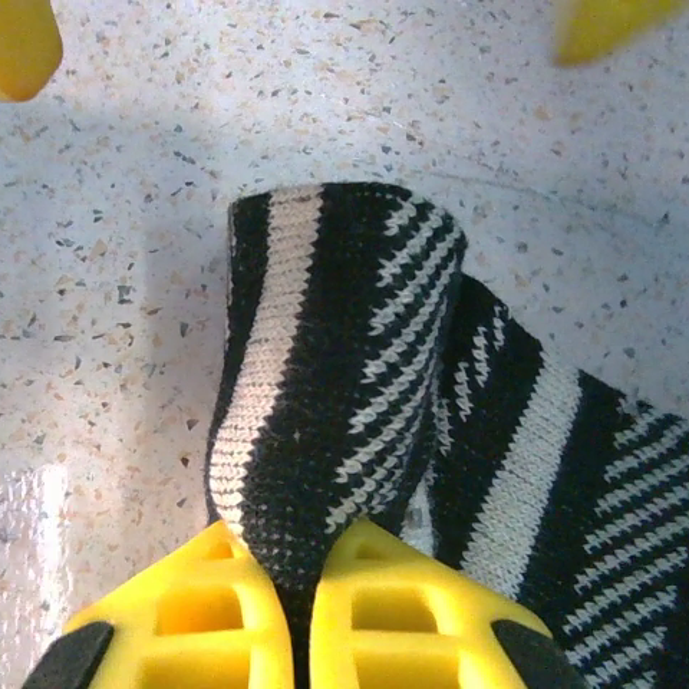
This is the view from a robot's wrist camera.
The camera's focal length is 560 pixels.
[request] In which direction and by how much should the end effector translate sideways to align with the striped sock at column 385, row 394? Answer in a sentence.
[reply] The side-to-side move that centers the gripper on the striped sock at column 385, row 394 is 12 mm to the right.
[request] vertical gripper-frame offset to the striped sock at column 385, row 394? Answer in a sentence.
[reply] The gripper-frame vertical offset from the gripper line to the striped sock at column 385, row 394 comes out to 29 mm up.
